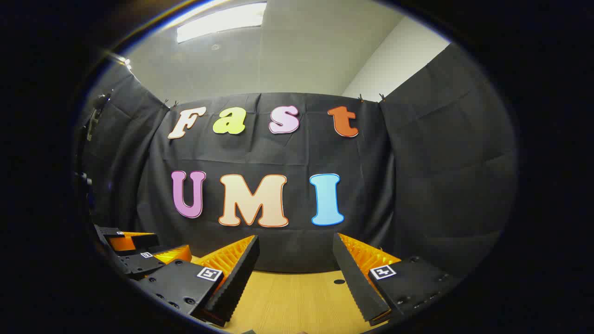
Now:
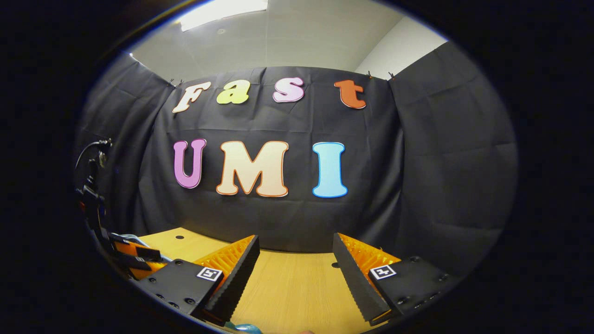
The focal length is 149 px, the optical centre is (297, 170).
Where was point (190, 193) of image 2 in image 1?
[191, 222]
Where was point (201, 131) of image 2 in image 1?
[199, 162]
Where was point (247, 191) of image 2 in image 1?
[249, 222]
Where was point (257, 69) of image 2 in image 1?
[252, 96]
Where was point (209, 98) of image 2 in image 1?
[205, 125]
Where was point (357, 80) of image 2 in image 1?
[349, 106]
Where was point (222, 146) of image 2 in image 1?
[222, 179]
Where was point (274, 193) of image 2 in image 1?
[275, 223]
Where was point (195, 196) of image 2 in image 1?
[197, 226]
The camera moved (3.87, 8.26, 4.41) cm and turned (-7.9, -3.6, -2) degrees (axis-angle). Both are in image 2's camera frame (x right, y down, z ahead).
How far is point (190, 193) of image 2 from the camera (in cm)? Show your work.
In image 1: (191, 222)
Lens distortion: too large to triangulate
Estimated depth ≈ 69.1 cm
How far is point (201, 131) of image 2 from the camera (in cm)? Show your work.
In image 1: (199, 162)
Lens distortion: too large to triangulate
Estimated depth ≈ 74.1 cm
